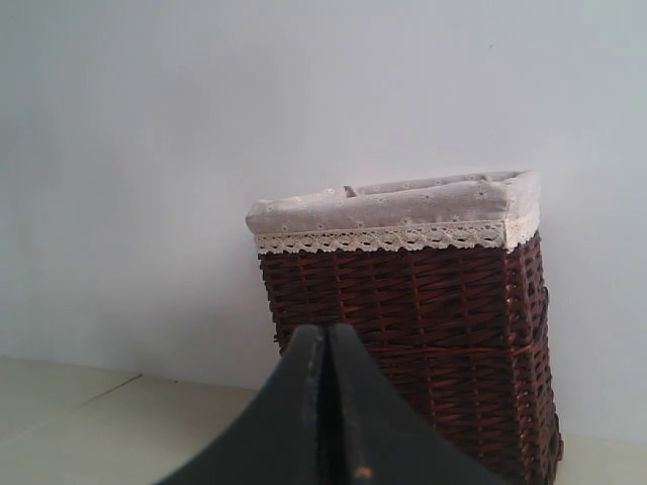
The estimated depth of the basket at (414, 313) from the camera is 507 millimeters.
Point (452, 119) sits 675 millimeters from the camera.
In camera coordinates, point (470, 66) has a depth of 651 millimeters.
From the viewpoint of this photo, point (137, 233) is 1025 millimeters away.
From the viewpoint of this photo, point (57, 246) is 1165 millimeters away.
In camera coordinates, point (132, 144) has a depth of 976 millimeters.
